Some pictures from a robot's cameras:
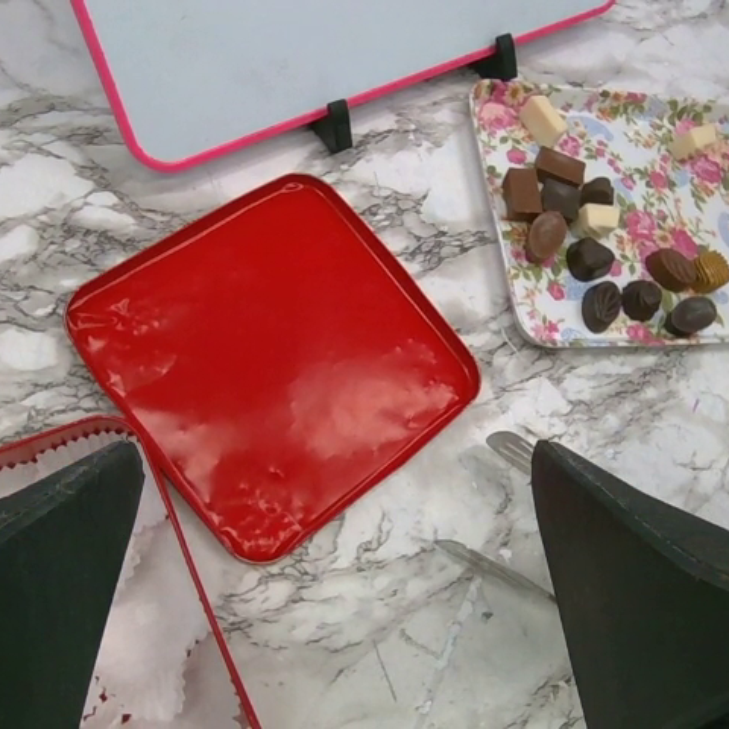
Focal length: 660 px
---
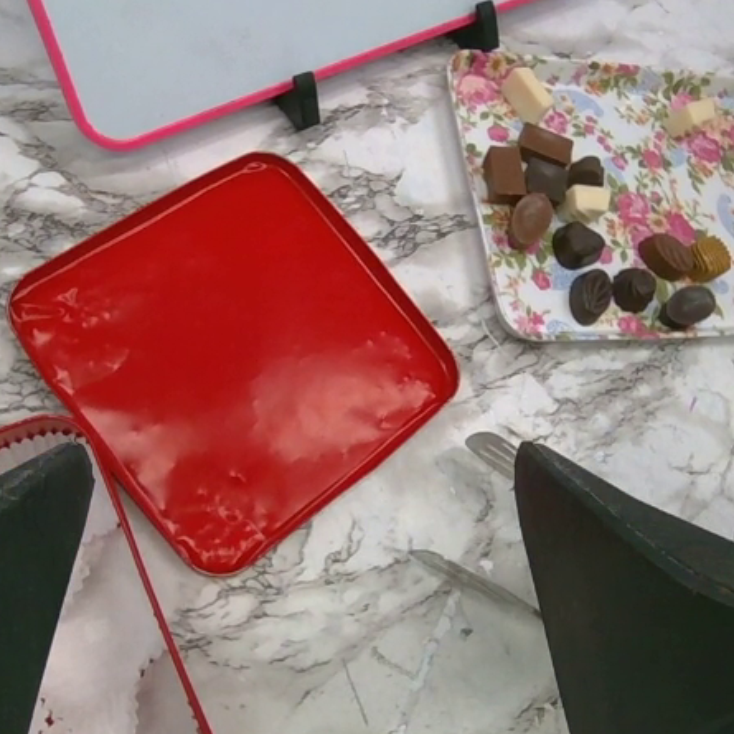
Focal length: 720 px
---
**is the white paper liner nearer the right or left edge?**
left

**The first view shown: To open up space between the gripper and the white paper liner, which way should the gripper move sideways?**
right

